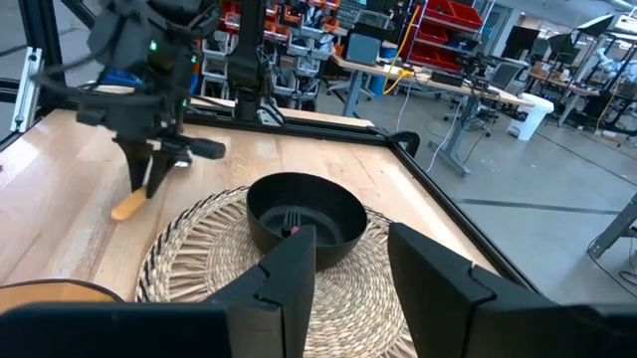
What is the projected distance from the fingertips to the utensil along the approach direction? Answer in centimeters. 28.3 cm in the pointing direction.
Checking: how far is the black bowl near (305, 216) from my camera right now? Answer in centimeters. 48.9 cm from the camera.
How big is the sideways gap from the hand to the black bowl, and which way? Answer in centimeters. For the black bowl: 3.4 cm to the left.
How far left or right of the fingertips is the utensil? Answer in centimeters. It's 25.9 cm to the left.
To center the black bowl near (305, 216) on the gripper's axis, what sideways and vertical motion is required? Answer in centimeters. Move 3.4 cm to the left and 16.7 cm down.
